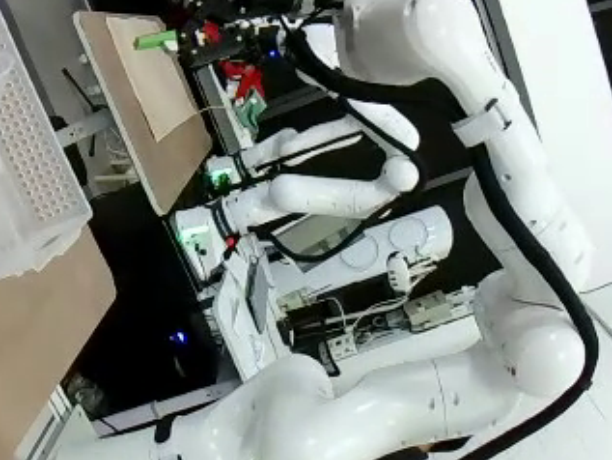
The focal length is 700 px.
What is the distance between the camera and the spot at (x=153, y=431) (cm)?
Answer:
About 89.9 centimeters.
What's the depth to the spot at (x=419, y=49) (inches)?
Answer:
About 26.0 inches.
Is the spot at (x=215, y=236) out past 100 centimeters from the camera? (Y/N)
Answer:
Y.
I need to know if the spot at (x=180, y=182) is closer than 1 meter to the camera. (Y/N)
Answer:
N.
